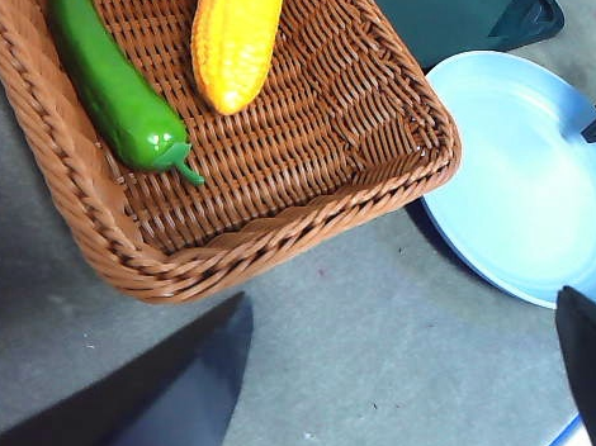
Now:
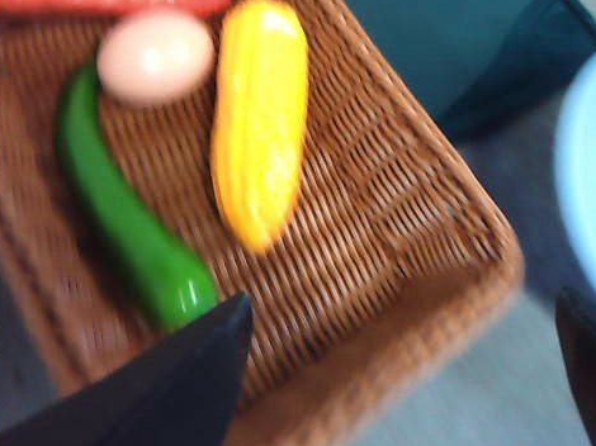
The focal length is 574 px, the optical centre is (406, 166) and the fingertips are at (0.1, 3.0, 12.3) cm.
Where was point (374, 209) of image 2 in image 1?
[335, 108]
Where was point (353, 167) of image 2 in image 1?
[319, 70]
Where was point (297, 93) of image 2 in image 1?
out of view
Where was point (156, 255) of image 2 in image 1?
[137, 99]
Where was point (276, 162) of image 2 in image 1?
[251, 40]
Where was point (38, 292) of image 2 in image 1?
[39, 103]
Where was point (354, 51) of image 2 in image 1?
out of view
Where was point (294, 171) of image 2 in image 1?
[266, 54]
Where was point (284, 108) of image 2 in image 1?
[262, 0]
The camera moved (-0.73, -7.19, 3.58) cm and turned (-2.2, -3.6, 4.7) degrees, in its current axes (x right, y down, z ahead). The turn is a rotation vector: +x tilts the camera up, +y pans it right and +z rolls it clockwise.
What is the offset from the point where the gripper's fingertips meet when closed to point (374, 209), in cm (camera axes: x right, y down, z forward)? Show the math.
Same point in image 1: (335, 108)
Lens distortion: small
Corrected for the turn = (335, 108) rotated by (2.2, 3.6, -4.7) degrees = (366, 91)
Shift in y = 91 - 209 = -118 px
Pixels from centre = 91 - 166 = -75 px
Depth = (focal length * move down - pixels from centre * move ahead) / shift = (574 * (-7.19) - (-75) * 3.58) / (-118) = (-4127.06 - (-268.5)) / (-118) = -3858.56 / (-118) = 32.7 cm
Right of the camera = (x - centre x) * depth / focal length = (374 - 406) * 32.7 / 574 = -1.8 cm
Down from the camera = (y - centre y) * depth / focal length = (209 - 166) * 32.7 / 574 = 2.4 cm
Offset = (right, down, depth) - fingertips = (-1.8, 2.4, 32.7) - (0.1, 3.0, 12.3) = (-1.9, -0.6, 20.4) cm
Between the fingers? no
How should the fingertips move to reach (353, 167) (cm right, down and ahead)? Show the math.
Same point in image 1: (319, 70)
Lens distortion: small
Corrected for the turn = (319, 70) rotated by (2.2, 3.6, -4.7) degrees = (347, 54)
Shift in y = 54 - 167 = -113 px
Pixels from centre = 54 - 166 = -112 px
Depth = (focal length * move down - pixels from centre * move ahead) / shift = (574 * (-7.19) - (-112) * 3.58) / (-113) = (-4127.06 - (-400.96)) / (-113) = -3726.1 / (-113) = 33.0 cm
Right of the camera = (x - centre x) * depth / focal length = (353 - 406) * 33.0 / 574 = -3.0 cm
Down from the camera = (y - centre y) * depth / focal length = (167 - 166) * 33.0 / 574 = 0.1 cm
Offset = (right, down, depth) - fingertips = (-3.0, 0.1, 33.0) - (0.1, 3.0, 12.3) = (-3.1, -2.9, 20.7) cm
Between the fingers? no
